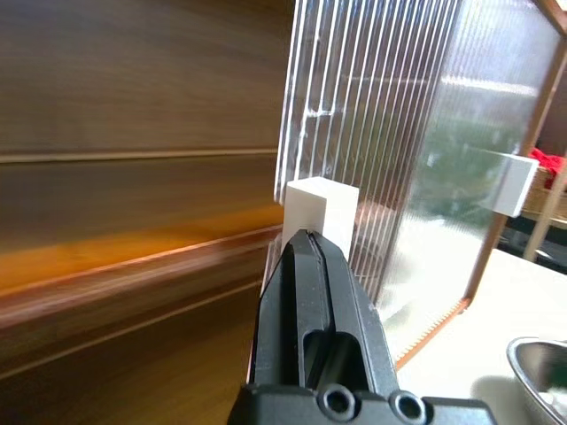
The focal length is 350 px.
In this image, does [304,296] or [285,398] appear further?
[304,296]

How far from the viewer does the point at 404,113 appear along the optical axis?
163 millimetres

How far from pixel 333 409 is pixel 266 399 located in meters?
0.01

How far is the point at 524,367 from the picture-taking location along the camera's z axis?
1.011 ft

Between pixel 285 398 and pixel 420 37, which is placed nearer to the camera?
pixel 285 398

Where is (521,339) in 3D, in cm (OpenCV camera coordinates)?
(21.8, 11.5, 31.6)

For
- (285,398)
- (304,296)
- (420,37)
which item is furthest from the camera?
(420,37)

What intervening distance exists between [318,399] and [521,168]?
1.133ft

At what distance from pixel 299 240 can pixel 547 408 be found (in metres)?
0.27

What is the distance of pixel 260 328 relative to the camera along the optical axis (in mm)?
69

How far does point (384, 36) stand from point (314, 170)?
0.06m

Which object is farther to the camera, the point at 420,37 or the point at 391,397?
the point at 420,37

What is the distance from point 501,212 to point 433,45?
0.780 ft

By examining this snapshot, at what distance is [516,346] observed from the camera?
310mm

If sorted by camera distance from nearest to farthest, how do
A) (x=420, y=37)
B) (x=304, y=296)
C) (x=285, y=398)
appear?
(x=285, y=398)
(x=304, y=296)
(x=420, y=37)

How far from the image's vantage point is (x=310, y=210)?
11.2cm

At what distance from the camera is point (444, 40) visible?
6.43 inches

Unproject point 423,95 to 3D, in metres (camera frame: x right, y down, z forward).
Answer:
(0.068, -0.058, 0.168)

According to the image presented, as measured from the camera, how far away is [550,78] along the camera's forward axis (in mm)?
317

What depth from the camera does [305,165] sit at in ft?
0.41

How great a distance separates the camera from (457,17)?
16.4 cm

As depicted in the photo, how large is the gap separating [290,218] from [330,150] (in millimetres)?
36

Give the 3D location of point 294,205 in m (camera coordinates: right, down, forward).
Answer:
(0.004, -0.003, 0.117)
